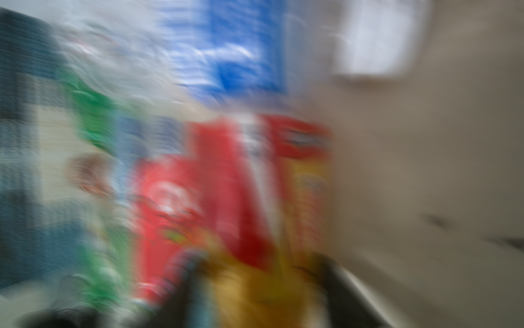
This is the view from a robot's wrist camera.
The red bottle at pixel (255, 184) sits 0.053 m from the gripper's fingertips.
